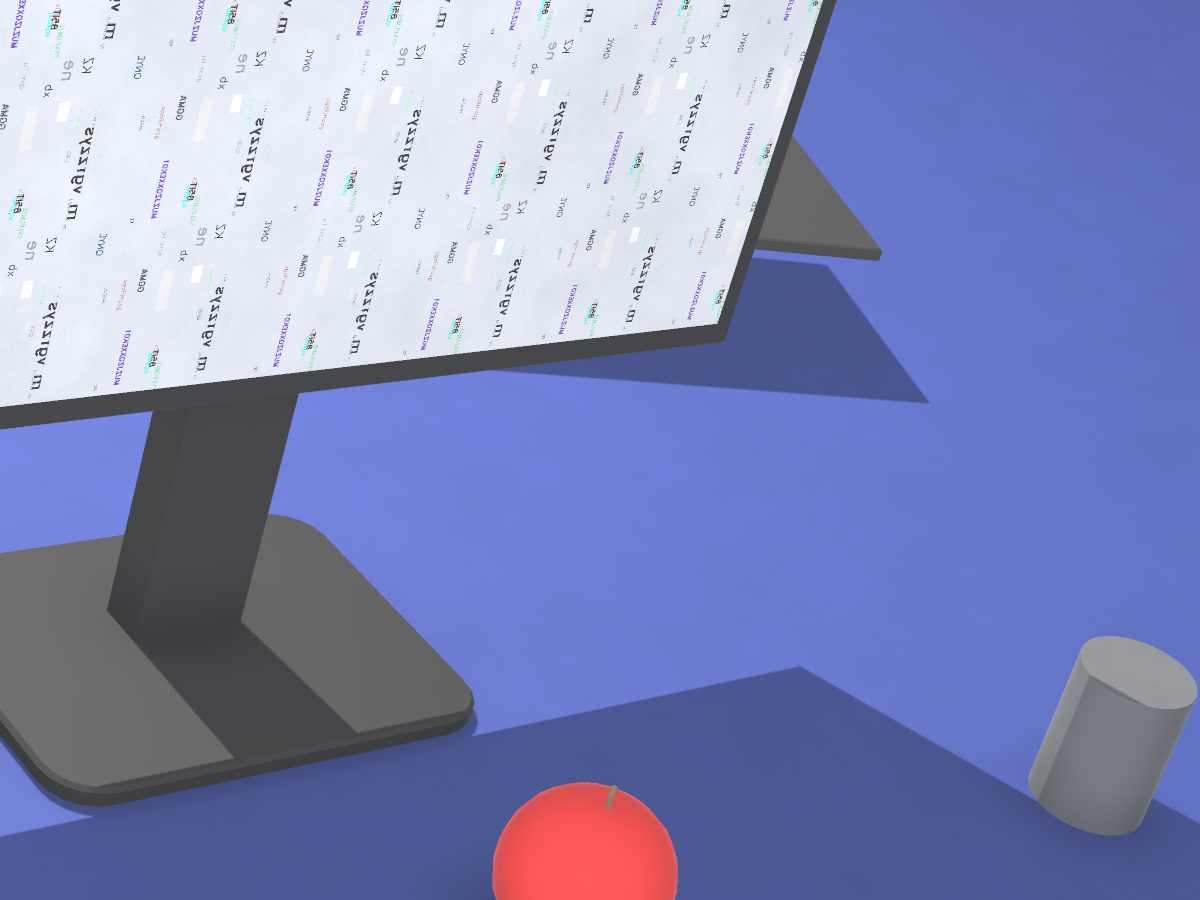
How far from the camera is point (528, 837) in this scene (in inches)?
49.18

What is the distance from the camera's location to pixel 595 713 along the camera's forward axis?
4.727 feet

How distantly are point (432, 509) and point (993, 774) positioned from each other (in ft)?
1.006

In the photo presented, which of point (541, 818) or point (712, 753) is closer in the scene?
point (541, 818)

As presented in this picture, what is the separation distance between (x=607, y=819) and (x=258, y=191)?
0.289 m

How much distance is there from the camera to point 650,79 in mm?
1359

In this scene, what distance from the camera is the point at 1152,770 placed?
145.5 centimetres

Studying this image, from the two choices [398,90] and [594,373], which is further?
[594,373]

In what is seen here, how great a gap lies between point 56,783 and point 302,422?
0.361 m

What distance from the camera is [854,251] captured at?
1769mm

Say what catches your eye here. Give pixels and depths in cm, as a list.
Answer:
- cylinder (1112, 735): 144.2 cm

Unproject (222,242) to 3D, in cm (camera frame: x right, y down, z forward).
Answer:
(-15.2, -8.4, 126.1)

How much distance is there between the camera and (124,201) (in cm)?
121.9

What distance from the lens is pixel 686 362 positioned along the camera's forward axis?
1.773 meters

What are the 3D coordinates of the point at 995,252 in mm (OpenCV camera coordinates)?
(257, -128, 2028)

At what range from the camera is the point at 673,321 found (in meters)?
1.457

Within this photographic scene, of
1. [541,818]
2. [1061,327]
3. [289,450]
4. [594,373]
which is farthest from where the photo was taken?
[1061,327]

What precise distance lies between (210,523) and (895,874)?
34.2 centimetres
